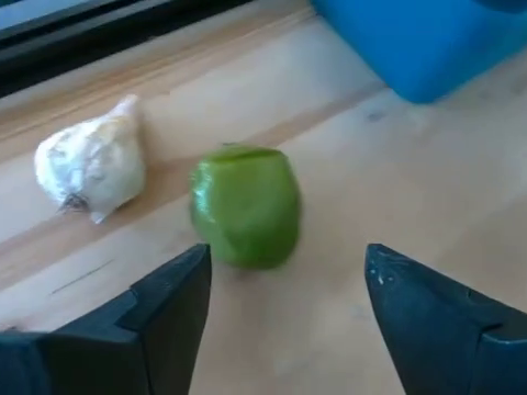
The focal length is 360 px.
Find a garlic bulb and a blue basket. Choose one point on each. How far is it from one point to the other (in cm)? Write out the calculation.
Garlic bulb: pixel (88, 160), depth: about 13.1 cm
Blue basket: pixel (429, 43), depth: about 16.3 cm
Gap across the image: about 15.3 cm
Depth gap = 16.3 - 13.1 = 3.2 cm
Total distance = sqrt(gap across the image^2 + depth gap^2) = sqrt(15.3^2 + 3.2^2) = 15.6 cm
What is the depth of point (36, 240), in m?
0.15
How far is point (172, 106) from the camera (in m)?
0.19
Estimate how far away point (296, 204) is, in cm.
13.6
